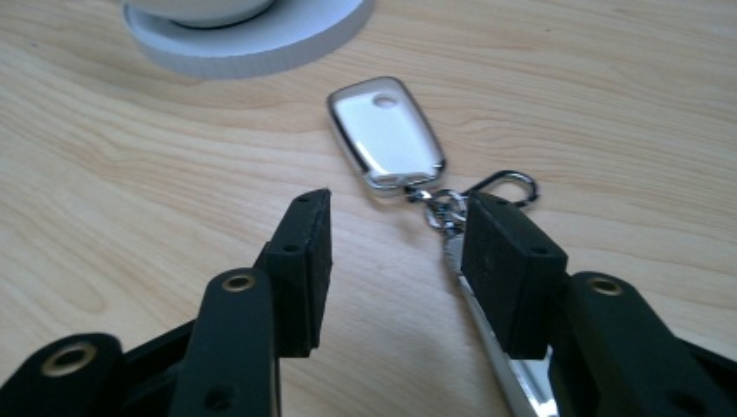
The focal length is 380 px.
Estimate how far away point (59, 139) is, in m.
0.200
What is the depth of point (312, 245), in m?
0.078
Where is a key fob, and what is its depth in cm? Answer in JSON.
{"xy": [388, 141], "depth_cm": 17.0}
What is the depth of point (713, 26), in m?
0.229
